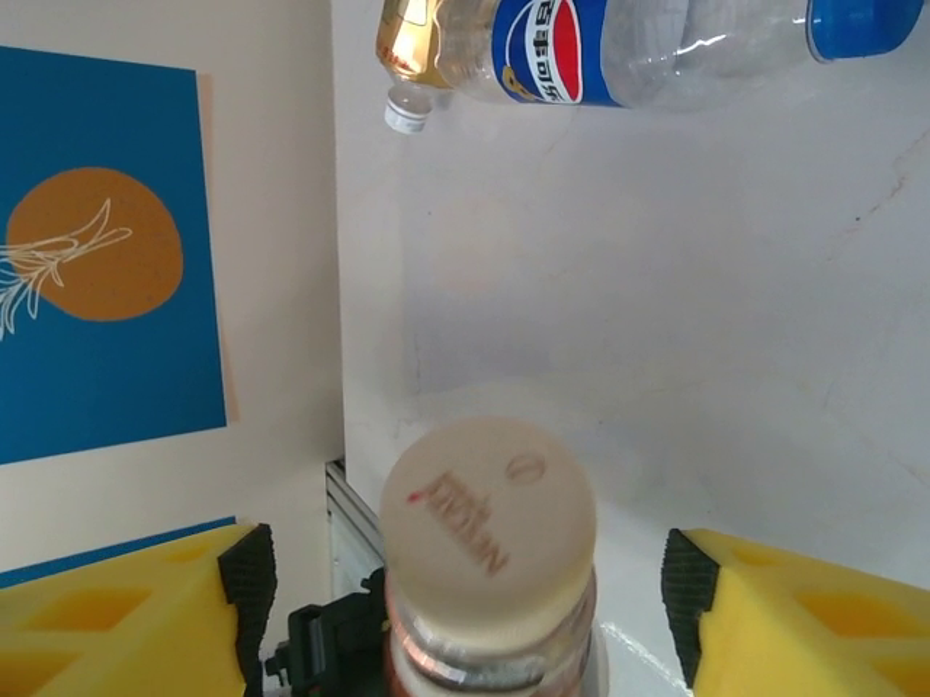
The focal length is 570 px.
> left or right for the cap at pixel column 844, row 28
Right
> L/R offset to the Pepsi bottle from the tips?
Right 66 millimetres
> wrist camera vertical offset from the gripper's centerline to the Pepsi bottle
Up 75 millimetres
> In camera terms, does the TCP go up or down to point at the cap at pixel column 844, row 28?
Up
